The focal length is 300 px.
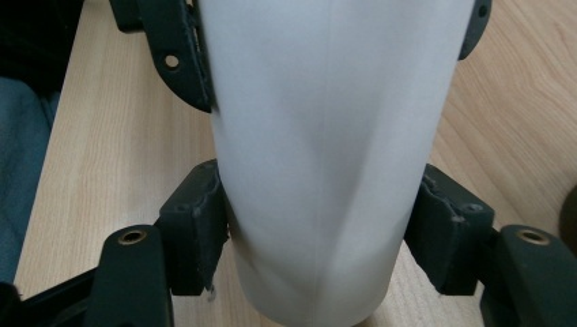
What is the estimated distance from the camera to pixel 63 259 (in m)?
0.147

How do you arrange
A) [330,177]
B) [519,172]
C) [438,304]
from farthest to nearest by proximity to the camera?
[519,172]
[438,304]
[330,177]

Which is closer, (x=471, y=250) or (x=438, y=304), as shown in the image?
(x=471, y=250)

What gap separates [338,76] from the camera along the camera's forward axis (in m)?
0.050

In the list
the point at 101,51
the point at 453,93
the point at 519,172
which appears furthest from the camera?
the point at 101,51

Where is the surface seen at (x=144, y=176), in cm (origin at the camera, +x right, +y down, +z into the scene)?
(-8.1, 0.8, 16.8)

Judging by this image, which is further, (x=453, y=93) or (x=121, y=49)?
(x=121, y=49)

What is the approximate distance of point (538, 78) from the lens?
184mm

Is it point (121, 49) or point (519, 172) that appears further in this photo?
point (121, 49)

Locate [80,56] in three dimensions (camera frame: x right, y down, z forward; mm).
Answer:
(-159, -82, 226)

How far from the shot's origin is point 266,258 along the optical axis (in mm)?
76

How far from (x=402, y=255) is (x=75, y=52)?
27.0cm

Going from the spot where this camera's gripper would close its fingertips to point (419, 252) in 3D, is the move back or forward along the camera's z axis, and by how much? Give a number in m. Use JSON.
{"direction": "back", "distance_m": 0.031}

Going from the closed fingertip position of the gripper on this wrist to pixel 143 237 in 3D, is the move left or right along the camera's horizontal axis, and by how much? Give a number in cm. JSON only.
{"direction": "left", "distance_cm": 4.0}

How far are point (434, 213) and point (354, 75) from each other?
0.045 m

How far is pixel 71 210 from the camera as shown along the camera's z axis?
6.30 inches

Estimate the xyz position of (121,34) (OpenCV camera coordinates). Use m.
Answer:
(-0.133, -0.103, 0.235)

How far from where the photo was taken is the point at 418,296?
0.128 meters

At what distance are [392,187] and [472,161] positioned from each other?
0.121 meters

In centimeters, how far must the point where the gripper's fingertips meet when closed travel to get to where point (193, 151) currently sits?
8.9

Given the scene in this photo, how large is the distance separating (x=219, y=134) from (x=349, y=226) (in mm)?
37

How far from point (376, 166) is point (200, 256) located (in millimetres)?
45

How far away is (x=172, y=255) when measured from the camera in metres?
0.069

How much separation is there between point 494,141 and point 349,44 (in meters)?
0.157

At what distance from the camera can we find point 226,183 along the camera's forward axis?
0.076 meters

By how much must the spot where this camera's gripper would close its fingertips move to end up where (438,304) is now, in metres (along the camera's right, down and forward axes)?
(0.056, 0.054, 0.014)

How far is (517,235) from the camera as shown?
0.201 feet
